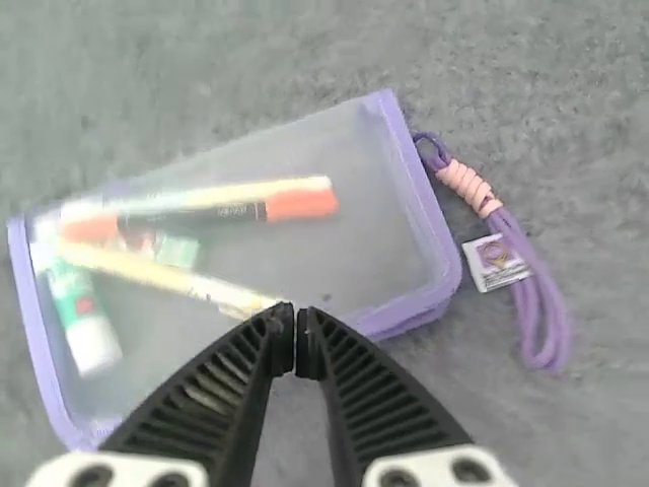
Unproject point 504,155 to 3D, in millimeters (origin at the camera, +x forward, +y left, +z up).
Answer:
(299, -111, 58)

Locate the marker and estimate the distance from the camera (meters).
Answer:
(202, 214), 0.272 meters

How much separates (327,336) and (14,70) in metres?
0.317

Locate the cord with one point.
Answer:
(532, 295)

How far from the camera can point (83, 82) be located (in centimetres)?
30.6

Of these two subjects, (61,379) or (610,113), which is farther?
(610,113)

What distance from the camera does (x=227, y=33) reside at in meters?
0.331

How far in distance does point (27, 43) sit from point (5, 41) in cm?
1.6

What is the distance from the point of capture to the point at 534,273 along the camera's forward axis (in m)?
0.265

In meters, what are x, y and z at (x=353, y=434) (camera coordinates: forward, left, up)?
(0.085, -0.004, -0.035)

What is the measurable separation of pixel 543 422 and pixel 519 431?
13 millimetres

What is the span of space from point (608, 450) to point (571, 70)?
254 millimetres

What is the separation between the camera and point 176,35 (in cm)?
32.8

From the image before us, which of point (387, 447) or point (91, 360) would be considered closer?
point (387, 447)

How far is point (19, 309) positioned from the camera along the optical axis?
9.71 inches

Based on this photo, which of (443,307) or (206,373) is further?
(443,307)

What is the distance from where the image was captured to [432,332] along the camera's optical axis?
0.249m

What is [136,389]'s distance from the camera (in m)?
0.232

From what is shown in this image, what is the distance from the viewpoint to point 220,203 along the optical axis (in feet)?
0.906
